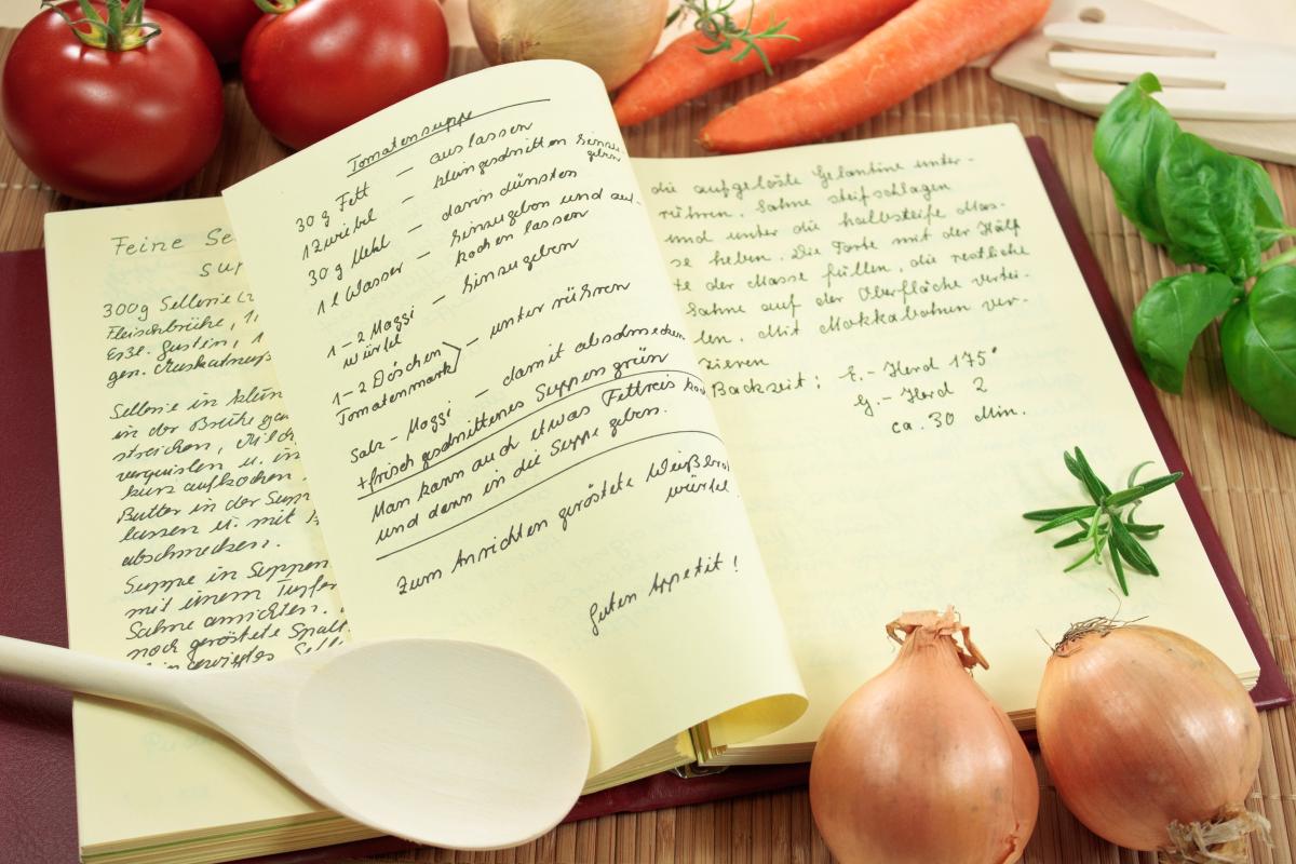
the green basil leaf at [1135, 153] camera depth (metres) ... 0.502
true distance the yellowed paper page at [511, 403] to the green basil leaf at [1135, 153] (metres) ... 0.218
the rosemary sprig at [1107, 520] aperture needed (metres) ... 0.038
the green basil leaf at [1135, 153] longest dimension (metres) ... 0.051
